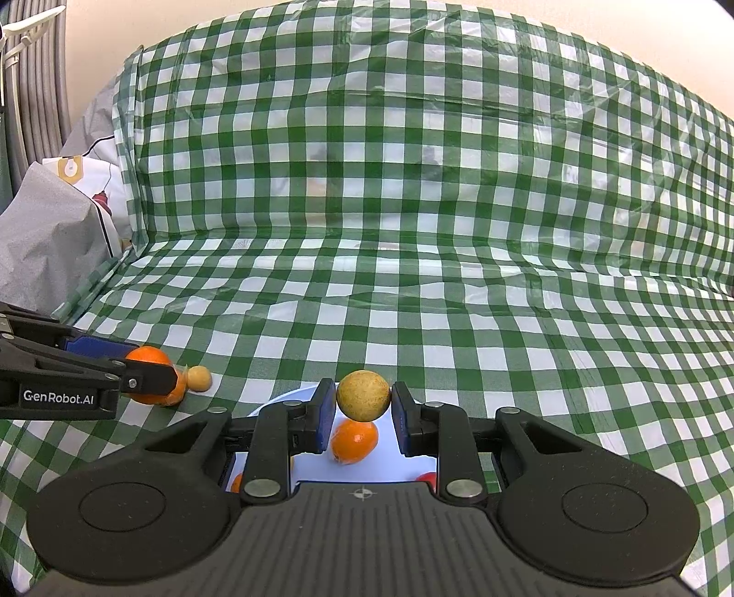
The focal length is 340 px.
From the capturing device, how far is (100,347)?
0.170 metres

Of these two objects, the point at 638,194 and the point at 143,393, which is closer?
the point at 143,393

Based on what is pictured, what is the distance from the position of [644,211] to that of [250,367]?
71.7cm

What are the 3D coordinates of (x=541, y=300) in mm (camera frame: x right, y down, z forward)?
(254, -11, 445)

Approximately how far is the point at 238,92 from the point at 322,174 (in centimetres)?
21.6

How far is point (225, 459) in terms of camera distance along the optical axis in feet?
0.258

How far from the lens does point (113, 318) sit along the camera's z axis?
391 mm

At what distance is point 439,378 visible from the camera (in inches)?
13.49

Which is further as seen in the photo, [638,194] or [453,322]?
[638,194]

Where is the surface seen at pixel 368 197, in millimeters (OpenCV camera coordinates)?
(7, -180, 539)

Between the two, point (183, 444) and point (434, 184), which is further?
point (434, 184)

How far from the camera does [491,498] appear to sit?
0.055 meters

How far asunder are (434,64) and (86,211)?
0.608m

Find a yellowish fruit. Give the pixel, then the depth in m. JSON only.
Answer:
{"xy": [364, 395], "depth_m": 0.133}

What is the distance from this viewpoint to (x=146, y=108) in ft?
1.534

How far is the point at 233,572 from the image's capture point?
0.035 m

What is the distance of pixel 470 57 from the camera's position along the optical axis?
0.425 metres

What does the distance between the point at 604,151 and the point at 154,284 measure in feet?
2.586
